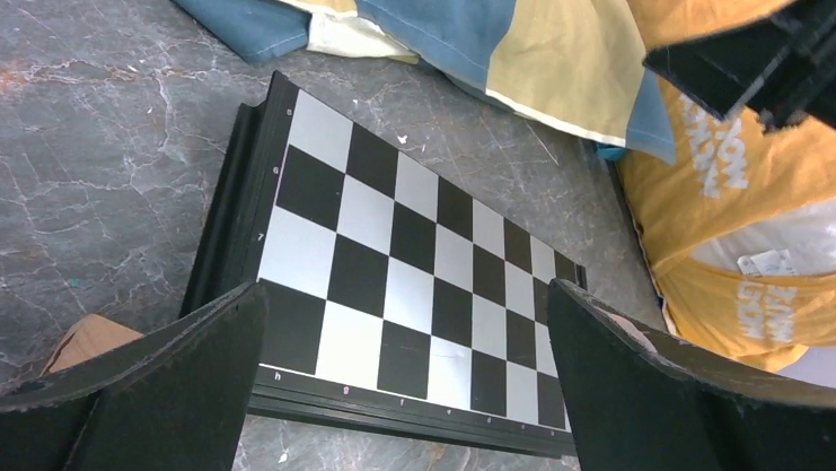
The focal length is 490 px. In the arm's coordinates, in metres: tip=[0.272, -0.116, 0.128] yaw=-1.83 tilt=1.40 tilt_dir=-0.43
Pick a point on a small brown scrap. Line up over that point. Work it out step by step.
Small brown scrap: at (88, 338)
Spot straight below the gripper: (232, 354)
Gap right in the picture ≈ -0.064 m
Gap up in the picture ≈ -0.008 m, after correcting for the viewing angle (in raw pixels, the point is above the landing spot)
Picture right, in the arm's axes = (cos(yaw), sin(yaw)) = (cos(-1.83), sin(-1.83)) = (-0.256, -0.967)
Picture up, in the arm's axes = (-sin(yaw), cos(yaw)) = (0.967, -0.256)
Move = gap right * picture right + gap up * picture up = -0.064 * (-0.256, -0.967) + (-0.008) * (0.967, -0.256) = (0.009, 0.064) m
Goal = tip + move = (0.272, -0.116) + (0.009, 0.064) = (0.281, -0.052) m
Length of the move = sqrt(0.009^2 + 0.064^2) = 0.065 m
Lined up already (within 0.02 m)? 0.065 >= 0.02, so no
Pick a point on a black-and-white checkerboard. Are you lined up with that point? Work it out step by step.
Black-and-white checkerboard: at (398, 264)
Spot straight below the gripper: (232, 354)
Gap right in the picture ≈ 0.071 m
Gap up in the picture ≈ 0.053 m
Picture right, in the arm's axes = (cos(yaw), sin(yaw)) = (cos(-1.83), sin(-1.83)) = (-0.256, -0.967)
Picture up, in the arm's axes = (-sin(yaw), cos(yaw)) = (0.967, -0.256)
Move = gap right * picture right + gap up * picture up = 0.071 * (-0.256, -0.967) + 0.053 * (0.967, -0.256) = (0.033, -0.082) m
Goal = tip + move = (0.272, -0.116) + (0.033, -0.082) = (0.305, -0.198) m
Length of the move = sqrt(0.033^2 + (-0.082)^2) = 0.088 m
Lined up (within 0.02 m)? 0.088 >= 0.02, so no
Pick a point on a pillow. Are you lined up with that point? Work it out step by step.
Pillow: at (360, 36)
Spot straight below the gripper: (232, 354)
Gap right in the picture ≈ 0.044 m
Gap up in the picture ≈ 0.213 m
Picture right, in the arm's axes = (cos(yaw), sin(yaw)) = (cos(-1.83), sin(-1.83)) = (-0.256, -0.967)
Picture up, in the arm's axes = (-sin(yaw), cos(yaw)) = (0.967, -0.256)
Move = gap right * picture right + gap up * picture up = 0.044 * (-0.256, -0.967) + 0.213 * (0.967, -0.256) = (0.195, -0.097) m
Goal = tip + move = (0.272, -0.116) + (0.195, -0.097) = (0.467, -0.213) m
Length of the move = sqrt(0.195^2 + (-0.097)^2) = 0.218 m
Lined up (within 0.02 m)? 0.218 >= 0.02, so no
